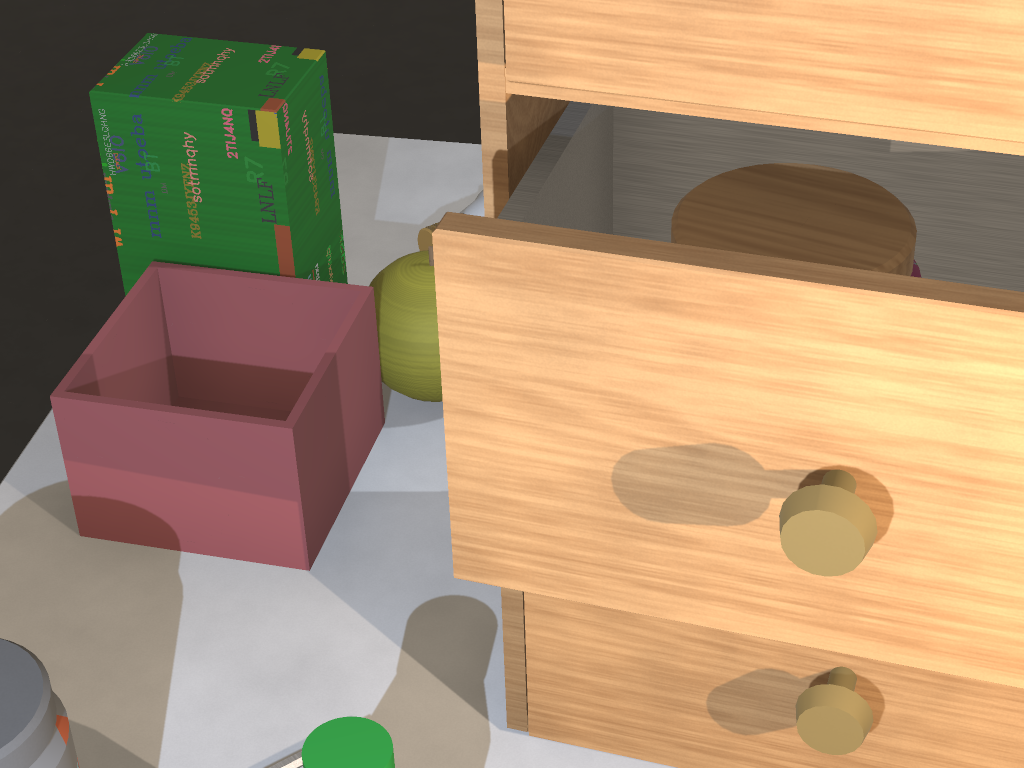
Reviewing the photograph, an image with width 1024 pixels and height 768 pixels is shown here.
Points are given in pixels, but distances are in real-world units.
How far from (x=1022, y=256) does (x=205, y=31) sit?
2991 millimetres

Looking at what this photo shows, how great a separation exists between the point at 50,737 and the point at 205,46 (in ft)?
1.40

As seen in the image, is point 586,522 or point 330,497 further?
point 330,497

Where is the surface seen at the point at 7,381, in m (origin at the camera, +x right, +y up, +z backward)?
(-0.700, 0.003, -2.596)

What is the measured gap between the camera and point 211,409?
95.7cm

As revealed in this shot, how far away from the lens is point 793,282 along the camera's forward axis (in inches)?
20.14

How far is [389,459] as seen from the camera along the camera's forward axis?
924 mm

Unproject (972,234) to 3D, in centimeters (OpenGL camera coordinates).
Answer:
(16.4, 5.3, -66.9)

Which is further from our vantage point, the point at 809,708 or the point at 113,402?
the point at 113,402

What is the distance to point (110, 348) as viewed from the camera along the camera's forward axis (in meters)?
0.88

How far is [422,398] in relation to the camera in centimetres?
94.1

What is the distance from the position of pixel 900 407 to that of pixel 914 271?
0.08 m

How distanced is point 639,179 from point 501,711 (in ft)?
0.77

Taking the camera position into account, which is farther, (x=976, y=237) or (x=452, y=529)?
(x=976, y=237)

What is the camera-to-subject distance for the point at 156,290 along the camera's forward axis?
36.34 inches

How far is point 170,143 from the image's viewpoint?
2.916ft

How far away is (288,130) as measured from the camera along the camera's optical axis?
0.88 m
